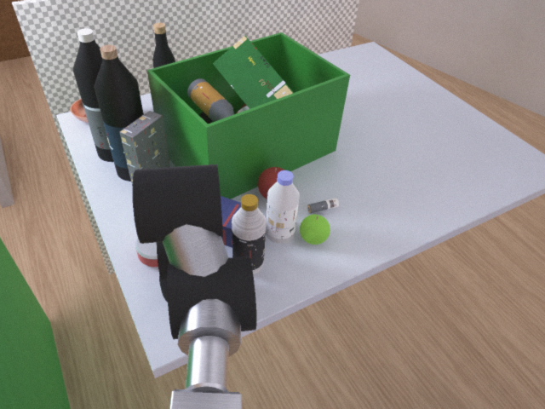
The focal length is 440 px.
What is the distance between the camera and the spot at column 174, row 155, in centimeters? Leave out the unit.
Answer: 106.8
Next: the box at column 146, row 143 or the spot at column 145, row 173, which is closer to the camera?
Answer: spot at column 145, row 173
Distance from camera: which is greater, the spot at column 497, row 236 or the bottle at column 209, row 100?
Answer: spot at column 497, row 236
